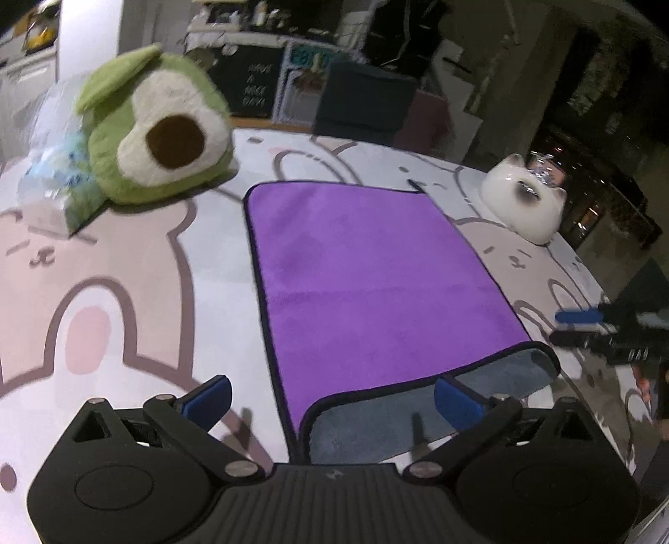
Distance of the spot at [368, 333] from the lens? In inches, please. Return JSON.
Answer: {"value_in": 10.1}
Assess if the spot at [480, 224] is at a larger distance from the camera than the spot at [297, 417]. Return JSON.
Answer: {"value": true}
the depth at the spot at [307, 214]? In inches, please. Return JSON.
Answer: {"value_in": 13.4}
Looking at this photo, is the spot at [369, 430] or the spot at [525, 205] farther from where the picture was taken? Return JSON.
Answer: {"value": "spot at [525, 205]"}
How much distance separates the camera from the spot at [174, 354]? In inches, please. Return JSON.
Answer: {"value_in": 8.1}
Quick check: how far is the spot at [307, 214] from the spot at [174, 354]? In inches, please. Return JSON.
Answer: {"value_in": 8.3}
